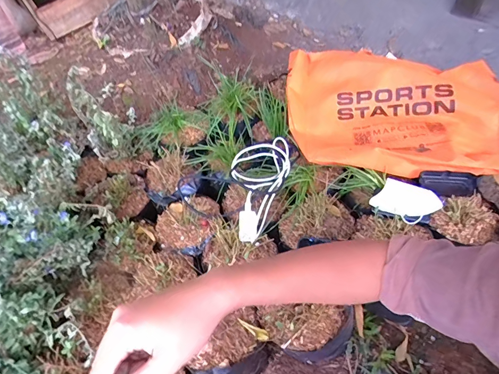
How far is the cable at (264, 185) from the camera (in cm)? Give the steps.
Edges: (284, 138), (238, 239)
Real span ≈ 23.6 cm
Apparent span = √((284 − 238)² + (239 − 138)²) = 111 px
Focal length ≈ 340 px
Distance from the camera = focal length × real span / apparent span = 340 × 23.6 / 111 = 72.3 cm
